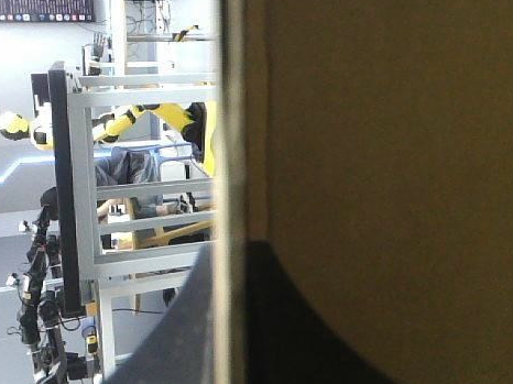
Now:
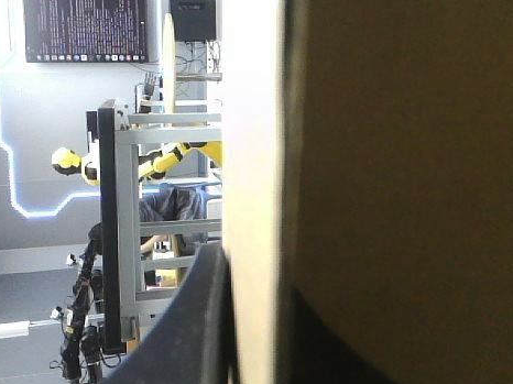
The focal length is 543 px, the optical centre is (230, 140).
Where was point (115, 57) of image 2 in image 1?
[59, 17]
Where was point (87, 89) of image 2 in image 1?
[31, 51]
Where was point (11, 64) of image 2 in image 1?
out of view
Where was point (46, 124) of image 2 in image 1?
out of view
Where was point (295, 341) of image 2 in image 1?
on the gripper
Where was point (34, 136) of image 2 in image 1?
out of view
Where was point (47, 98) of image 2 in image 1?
out of view
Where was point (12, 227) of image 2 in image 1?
out of view
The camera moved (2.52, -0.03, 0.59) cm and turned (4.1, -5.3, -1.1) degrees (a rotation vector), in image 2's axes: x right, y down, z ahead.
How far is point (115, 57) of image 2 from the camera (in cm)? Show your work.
In image 1: (59, 17)
Lens distortion: small
With the camera's turn undone = (59, 17) rotated by (-4.1, 5.3, 1.1) degrees = (117, 57)
Disparity in x = 117 - 115 = 2 px, too small to triangulate
Depth ≈ 442.6 cm
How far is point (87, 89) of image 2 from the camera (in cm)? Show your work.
In image 1: (31, 51)
Lens distortion: small
With the camera's turn undone = (31, 51) rotated by (-4.1, 5.3, 1.1) degrees = (89, 89)
Disparity in x = 89 - 87 = 2 px, too small to triangulate
Depth ≈ 444.6 cm
